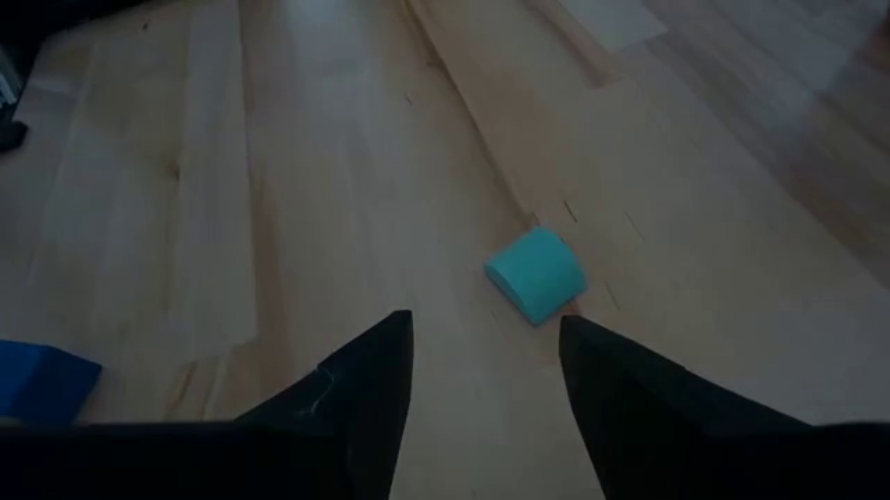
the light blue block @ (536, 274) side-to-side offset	0.024m right
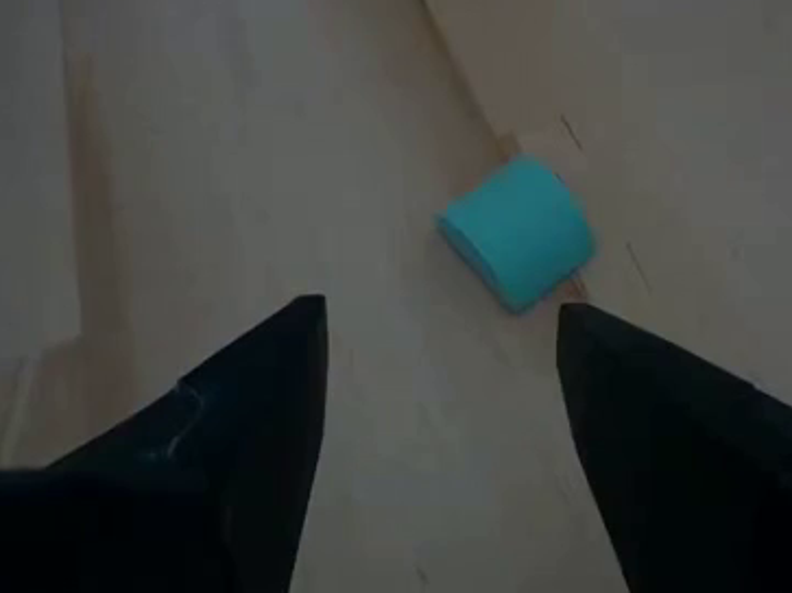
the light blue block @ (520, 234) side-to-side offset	0.024m right
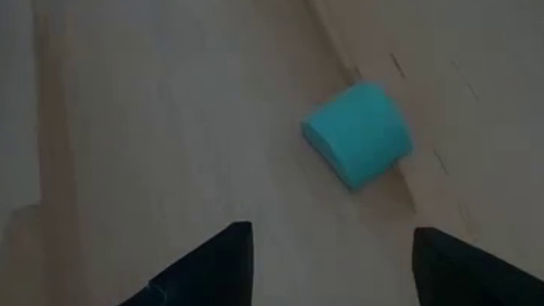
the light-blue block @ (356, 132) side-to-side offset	0.012m right
